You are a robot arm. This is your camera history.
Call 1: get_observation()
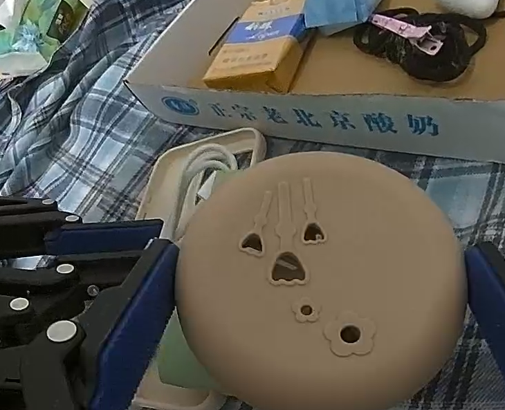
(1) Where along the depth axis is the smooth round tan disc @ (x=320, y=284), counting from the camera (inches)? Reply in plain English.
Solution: Roughly 4.0 in from the viewpoint.
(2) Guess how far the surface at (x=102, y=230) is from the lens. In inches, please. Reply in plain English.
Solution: 7.3 in or so.
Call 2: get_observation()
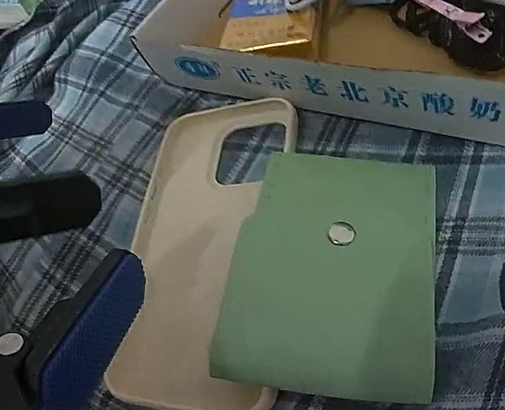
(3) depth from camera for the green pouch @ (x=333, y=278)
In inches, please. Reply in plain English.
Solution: Approximately 5.5 in.
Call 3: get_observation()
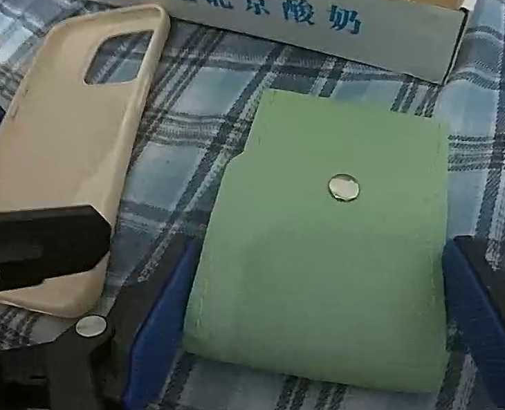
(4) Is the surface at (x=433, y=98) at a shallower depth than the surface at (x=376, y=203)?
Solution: No
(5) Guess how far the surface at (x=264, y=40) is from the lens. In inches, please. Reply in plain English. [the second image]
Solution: Close to 8.3 in.
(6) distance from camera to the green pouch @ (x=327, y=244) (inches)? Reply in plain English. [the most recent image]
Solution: Estimated at 4.7 in.
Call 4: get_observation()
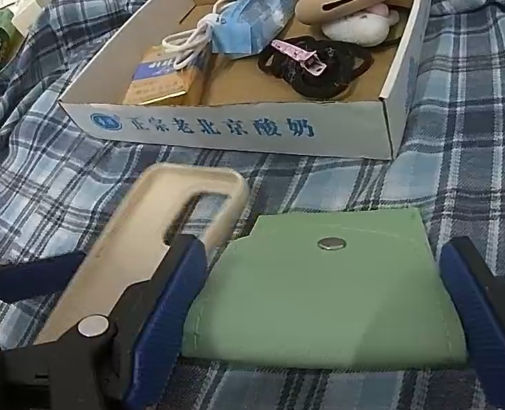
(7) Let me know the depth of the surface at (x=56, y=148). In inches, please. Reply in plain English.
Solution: I'd estimate 13.4 in.
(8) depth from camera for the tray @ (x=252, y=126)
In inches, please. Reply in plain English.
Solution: Depth: 8.3 in.
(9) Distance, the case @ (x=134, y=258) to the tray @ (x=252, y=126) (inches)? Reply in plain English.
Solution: That's roughly 3.5 in.
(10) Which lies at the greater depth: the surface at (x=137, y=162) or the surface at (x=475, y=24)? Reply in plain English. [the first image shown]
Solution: I think the surface at (x=137, y=162).
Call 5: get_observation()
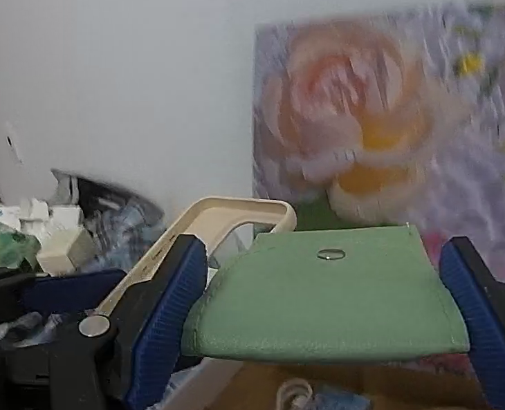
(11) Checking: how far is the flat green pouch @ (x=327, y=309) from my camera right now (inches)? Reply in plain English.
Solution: Around 4.2 in.
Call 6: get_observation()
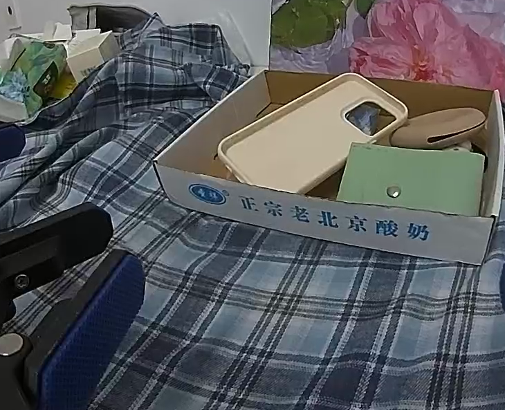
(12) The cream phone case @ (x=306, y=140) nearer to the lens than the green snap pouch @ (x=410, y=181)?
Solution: No
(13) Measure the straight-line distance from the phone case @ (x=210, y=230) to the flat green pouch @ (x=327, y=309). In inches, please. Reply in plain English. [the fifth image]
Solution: Roughly 5.6 in.
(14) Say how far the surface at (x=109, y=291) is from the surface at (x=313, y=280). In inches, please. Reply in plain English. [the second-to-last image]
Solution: My estimate is 5.2 in.
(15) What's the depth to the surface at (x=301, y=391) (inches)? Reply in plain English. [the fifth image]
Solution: Estimated at 12.5 in.
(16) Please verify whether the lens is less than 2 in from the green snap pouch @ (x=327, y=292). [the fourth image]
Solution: No
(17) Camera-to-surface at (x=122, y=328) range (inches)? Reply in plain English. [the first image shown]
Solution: Its depth is about 3.3 in.
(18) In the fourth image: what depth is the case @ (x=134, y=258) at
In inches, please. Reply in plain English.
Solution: Its depth is about 8.1 in.
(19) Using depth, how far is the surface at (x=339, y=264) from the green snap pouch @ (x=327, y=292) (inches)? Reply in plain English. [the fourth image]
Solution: I'd say 0.4 in.
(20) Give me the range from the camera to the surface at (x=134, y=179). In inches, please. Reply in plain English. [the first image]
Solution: The camera is 10.3 in from the surface at (x=134, y=179).
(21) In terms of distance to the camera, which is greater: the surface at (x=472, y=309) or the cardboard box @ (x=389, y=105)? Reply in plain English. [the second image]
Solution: The cardboard box @ (x=389, y=105) is further.
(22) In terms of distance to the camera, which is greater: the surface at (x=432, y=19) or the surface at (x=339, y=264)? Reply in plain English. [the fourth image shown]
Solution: The surface at (x=432, y=19) is further.
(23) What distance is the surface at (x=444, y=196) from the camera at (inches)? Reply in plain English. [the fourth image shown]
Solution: The depth is 6.6 in.
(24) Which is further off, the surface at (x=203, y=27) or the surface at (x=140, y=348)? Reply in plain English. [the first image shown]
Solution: The surface at (x=203, y=27) is further.
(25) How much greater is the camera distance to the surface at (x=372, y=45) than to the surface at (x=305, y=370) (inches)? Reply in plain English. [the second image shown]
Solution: Roughly 3.4 in farther from the camera.
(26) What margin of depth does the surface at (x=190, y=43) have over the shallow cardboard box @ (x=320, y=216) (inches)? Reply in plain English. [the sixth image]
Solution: Around 10.6 in, I think.
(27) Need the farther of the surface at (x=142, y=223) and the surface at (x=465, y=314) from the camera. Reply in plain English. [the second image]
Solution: The surface at (x=142, y=223), by depth.
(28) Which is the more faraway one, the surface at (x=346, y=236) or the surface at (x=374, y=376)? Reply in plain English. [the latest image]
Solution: The surface at (x=346, y=236) is further away.
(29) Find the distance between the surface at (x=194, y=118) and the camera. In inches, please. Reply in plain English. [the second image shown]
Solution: It's roughly 8.7 in from the lens.
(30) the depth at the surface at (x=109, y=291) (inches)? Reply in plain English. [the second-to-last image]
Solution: That's 8.4 in.
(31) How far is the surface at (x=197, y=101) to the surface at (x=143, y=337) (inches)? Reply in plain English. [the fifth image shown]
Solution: roughly 18.1 in
